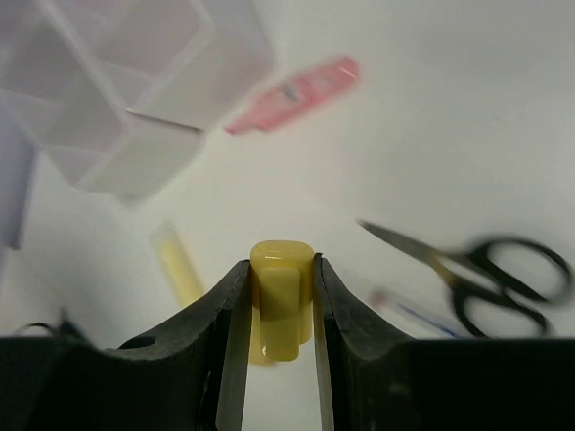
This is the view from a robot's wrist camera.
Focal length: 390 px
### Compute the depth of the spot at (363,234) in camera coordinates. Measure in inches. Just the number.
9.6

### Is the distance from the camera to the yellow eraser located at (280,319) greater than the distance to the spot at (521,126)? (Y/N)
N

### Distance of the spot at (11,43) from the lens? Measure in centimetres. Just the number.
32.7

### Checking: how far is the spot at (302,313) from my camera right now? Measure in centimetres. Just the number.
14.1

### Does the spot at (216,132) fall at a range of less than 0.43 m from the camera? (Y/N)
Y

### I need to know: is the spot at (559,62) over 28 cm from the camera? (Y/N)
N

